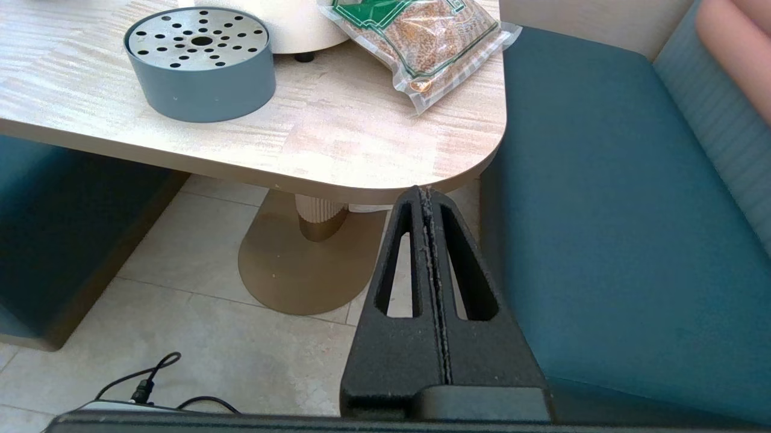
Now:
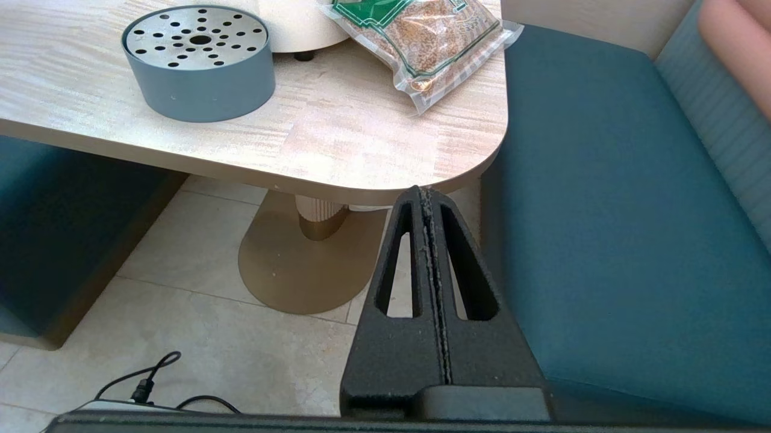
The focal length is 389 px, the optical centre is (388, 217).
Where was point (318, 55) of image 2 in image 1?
[319, 56]
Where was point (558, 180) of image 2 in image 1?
[557, 181]
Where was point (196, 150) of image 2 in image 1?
[198, 149]
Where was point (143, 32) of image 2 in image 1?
[145, 34]
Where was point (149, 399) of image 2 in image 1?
[149, 400]
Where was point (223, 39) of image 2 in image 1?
[224, 41]
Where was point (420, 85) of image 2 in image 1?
[419, 86]
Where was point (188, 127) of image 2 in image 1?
[189, 127]
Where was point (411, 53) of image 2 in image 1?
[410, 54]
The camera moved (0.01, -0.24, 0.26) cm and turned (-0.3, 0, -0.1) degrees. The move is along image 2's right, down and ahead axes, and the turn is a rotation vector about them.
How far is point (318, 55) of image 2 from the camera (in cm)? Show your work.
In image 1: (319, 56)
Lens distortion: small
Corrected for the turn = (319, 56) rotated by (0.3, 0, 0.1) degrees = (319, 53)
Disparity in y = 53 − 55 = -2 px, too small to triangulate
Depth ≈ 42.9 cm
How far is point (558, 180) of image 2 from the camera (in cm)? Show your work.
In image 1: (557, 181)
Lens distortion: small
Corrected for the turn = (557, 181) rotated by (0.3, 0, 0.1) degrees = (557, 179)
Disparity in x = 557 − 558 = -1 px, too small to triangulate
Depth ≈ 74.4 cm
